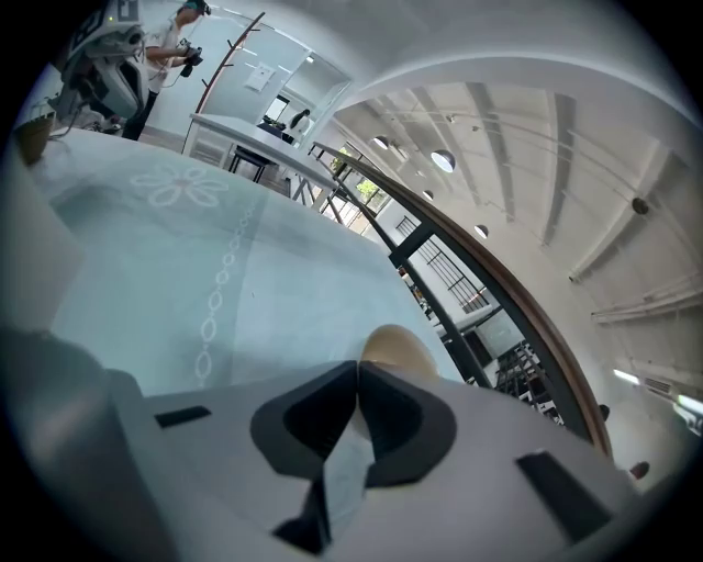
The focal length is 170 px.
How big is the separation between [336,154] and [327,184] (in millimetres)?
975

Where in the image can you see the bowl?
(399, 347)

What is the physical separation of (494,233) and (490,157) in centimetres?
306.5

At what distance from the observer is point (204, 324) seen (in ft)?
0.335

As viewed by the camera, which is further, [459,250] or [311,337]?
[459,250]

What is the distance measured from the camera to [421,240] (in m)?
0.637

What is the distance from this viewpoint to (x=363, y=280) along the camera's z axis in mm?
319

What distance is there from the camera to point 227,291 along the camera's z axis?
0.134 m

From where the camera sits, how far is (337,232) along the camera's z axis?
0.415 m

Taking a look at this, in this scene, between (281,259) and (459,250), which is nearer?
(281,259)

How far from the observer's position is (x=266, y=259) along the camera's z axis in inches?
7.64

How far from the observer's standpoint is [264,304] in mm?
152

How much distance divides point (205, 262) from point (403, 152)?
703.5cm

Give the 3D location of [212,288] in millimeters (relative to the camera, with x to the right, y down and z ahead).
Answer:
(-133, 7, 125)

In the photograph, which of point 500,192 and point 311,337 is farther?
point 500,192

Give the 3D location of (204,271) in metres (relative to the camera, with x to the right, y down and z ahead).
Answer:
(-0.148, -0.008, 0.128)

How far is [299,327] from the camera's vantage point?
16.1cm

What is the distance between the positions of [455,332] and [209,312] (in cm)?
57.6
